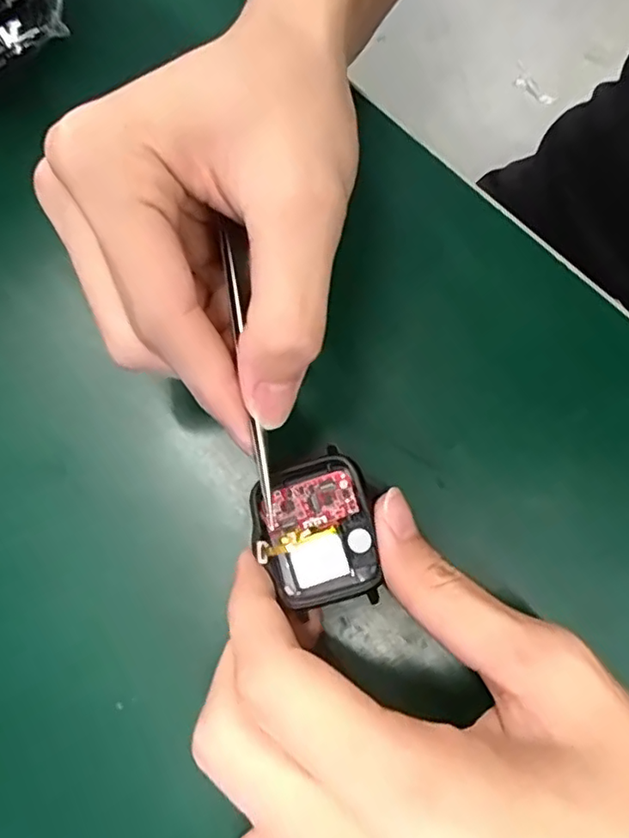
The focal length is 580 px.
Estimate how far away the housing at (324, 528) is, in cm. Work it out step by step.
Edges: (331, 446), (331, 604)
Real span ≈ 5.0 cm
Span in pixels = 604 − 446 = 158 px
Distance = focal length × real span ÷ span in pixels = 580 × 5.0 ÷ 158 = 18.4 cm
